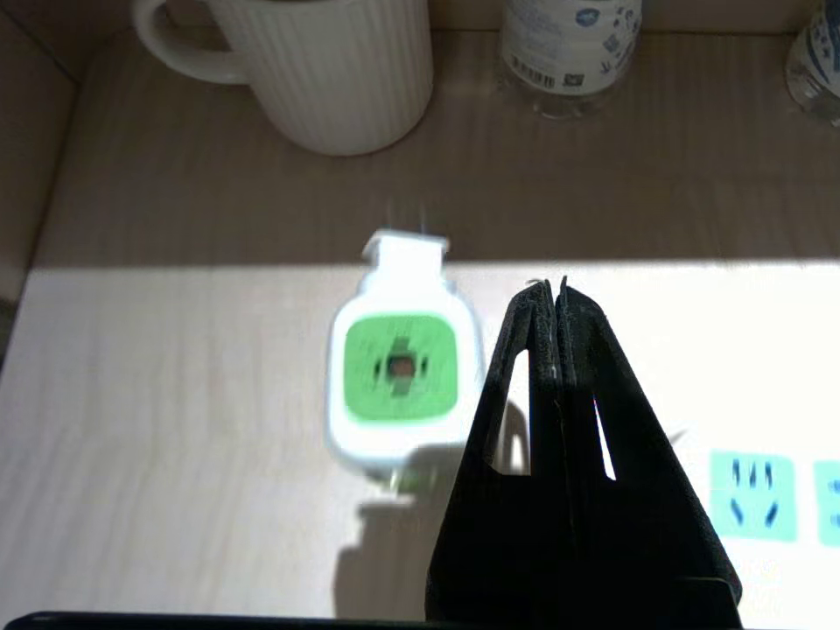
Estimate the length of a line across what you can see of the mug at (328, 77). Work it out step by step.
Physical size ≈ 11.3 cm
Edges: (192, 77), (432, 77)
Size in pixels = 432 - 192 = 240 px
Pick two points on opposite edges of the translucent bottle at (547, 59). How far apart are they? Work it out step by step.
Physical size ≈ 6.5 cm
Edges: (499, 59), (631, 59)
Size in pixels = 631 - 499 = 132 px
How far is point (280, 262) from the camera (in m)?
0.27
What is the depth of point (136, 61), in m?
0.31
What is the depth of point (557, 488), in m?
0.08
